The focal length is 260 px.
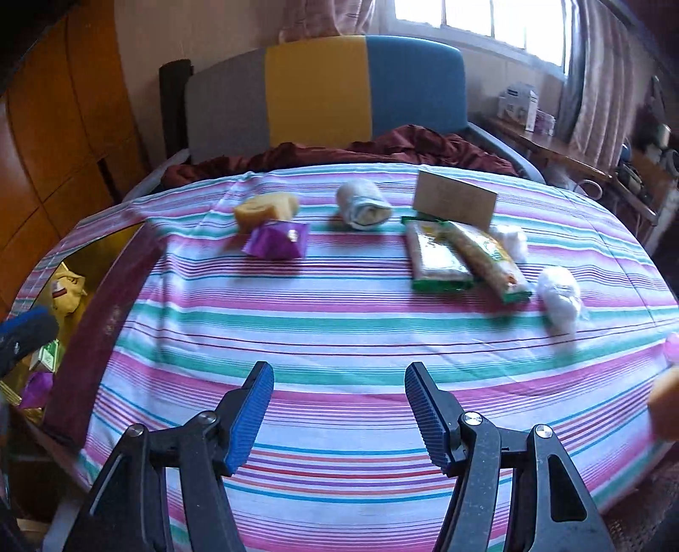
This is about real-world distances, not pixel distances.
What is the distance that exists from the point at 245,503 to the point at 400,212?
1.088ft

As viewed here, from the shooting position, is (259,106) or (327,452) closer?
(327,452)

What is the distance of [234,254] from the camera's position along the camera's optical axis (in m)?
0.265

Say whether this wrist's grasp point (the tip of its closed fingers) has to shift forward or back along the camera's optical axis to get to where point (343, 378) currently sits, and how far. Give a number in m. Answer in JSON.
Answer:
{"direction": "forward", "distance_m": 0.041}

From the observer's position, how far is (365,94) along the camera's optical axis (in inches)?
27.67

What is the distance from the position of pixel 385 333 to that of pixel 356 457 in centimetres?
9.3

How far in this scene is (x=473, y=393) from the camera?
15.4 cm

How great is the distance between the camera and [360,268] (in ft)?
0.799

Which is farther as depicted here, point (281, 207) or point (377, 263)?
point (281, 207)

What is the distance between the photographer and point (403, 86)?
2.212 ft

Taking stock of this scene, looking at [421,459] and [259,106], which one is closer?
[421,459]

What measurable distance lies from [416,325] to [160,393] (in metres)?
0.211

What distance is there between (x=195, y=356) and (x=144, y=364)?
6.1cm

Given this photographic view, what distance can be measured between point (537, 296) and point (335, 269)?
0.683 ft

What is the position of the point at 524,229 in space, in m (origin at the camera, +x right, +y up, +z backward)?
(0.259, 0.094, -0.287)

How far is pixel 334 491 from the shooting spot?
11.9 cm

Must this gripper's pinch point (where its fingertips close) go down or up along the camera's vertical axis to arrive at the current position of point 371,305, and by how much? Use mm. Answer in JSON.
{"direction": "up", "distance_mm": 30}

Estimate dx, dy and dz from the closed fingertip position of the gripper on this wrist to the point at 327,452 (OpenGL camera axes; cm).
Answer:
(-0.7, -5.6, -0.7)

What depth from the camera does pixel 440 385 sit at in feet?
0.528

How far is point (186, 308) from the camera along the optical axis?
0.218m

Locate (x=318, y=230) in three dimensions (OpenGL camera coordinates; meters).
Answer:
(-0.022, 0.076, -0.288)

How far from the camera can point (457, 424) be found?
0.232 ft

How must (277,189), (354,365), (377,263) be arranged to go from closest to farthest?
(354,365) < (377,263) < (277,189)

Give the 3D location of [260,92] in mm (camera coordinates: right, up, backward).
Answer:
(-282, 750, -705)

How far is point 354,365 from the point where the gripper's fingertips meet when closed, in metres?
0.049

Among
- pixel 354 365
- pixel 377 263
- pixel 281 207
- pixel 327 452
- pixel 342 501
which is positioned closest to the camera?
pixel 342 501

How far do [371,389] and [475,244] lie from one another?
0.159 metres
